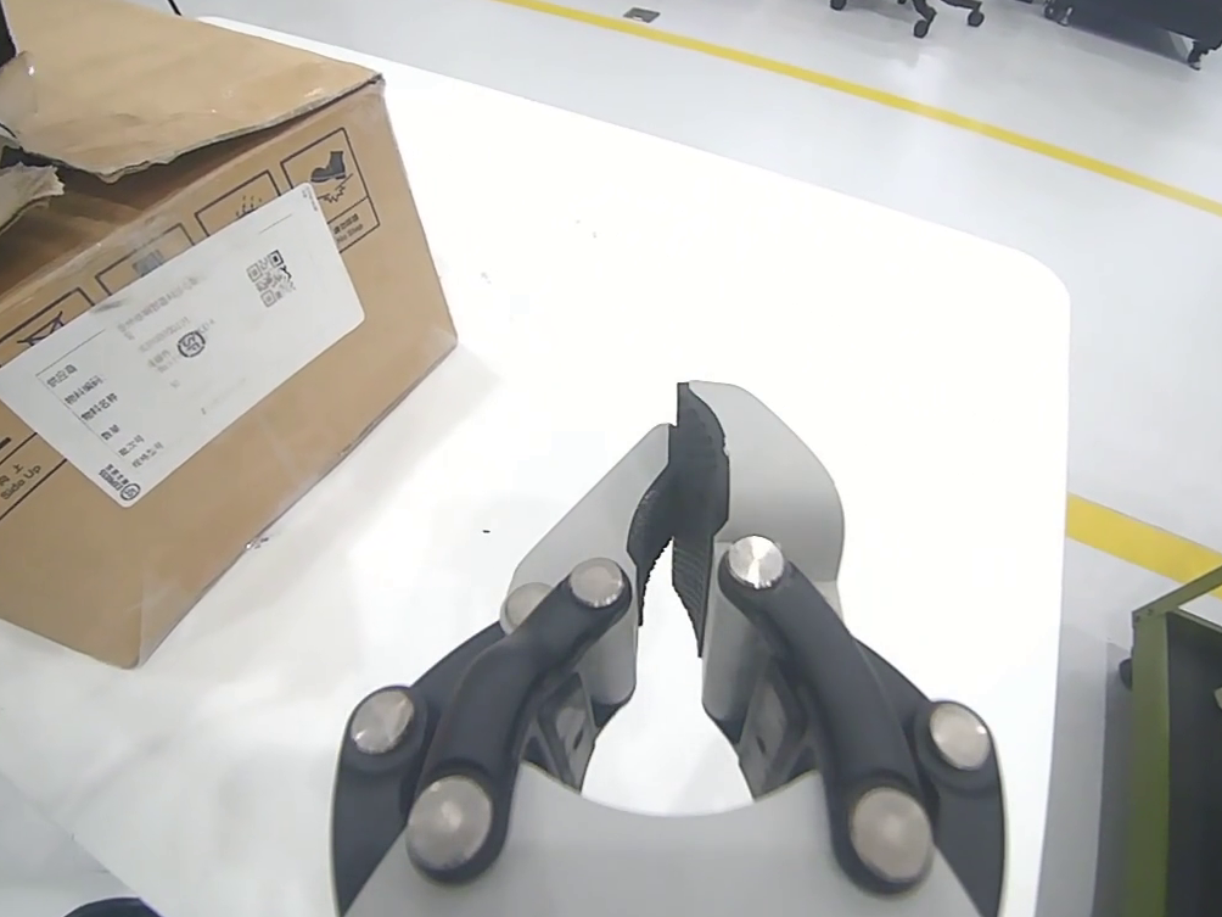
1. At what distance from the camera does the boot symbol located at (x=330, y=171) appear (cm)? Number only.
24.4
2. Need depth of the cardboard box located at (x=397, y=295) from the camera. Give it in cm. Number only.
30.8
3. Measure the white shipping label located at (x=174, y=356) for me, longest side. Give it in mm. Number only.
127
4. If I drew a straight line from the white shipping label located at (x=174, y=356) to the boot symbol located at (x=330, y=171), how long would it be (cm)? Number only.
9.6
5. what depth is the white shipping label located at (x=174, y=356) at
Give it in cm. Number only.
21.6
